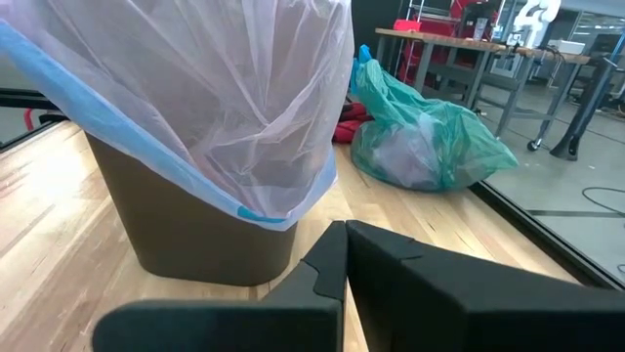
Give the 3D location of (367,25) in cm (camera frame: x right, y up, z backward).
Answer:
(74.8, 210.6, -435.3)

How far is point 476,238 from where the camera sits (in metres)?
0.402

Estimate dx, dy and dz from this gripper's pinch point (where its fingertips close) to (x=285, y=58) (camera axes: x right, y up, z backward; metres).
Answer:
(-0.027, 0.090, -0.078)

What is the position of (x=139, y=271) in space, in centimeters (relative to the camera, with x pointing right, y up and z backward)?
(-16.2, -8.6, -29.0)

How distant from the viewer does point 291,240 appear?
28.4 centimetres

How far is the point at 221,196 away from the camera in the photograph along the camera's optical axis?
0.620 feet

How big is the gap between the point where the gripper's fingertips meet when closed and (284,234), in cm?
16.5

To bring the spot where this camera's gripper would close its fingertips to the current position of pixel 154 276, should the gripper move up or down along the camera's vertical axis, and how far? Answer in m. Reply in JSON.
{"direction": "down", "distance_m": 0.071}

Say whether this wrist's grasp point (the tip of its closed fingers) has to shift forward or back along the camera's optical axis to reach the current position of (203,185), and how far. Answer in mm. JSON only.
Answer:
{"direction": "forward", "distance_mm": 77}

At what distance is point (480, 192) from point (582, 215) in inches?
94.64

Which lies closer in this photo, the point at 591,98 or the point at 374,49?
the point at 591,98

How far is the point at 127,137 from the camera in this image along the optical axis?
17.6cm

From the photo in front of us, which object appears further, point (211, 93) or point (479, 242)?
point (479, 242)

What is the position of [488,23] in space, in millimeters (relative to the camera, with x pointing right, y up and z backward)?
(1806, 1589, -3226)

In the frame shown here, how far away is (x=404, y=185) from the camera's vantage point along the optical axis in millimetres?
494

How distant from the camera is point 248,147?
197 mm

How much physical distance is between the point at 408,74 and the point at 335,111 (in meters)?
4.239

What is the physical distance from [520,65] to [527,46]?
7.76 inches

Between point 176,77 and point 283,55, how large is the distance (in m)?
0.065

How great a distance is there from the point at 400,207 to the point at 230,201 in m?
0.312

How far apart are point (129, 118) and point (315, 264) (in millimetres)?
162

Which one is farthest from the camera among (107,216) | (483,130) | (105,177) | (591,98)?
(591,98)

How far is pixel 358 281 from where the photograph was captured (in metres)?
0.076

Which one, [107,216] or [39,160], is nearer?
[107,216]

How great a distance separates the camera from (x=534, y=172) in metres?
2.852

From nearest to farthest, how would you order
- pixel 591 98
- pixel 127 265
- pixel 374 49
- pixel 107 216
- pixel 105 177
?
pixel 105 177 → pixel 127 265 → pixel 107 216 → pixel 591 98 → pixel 374 49

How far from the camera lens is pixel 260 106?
0.193m
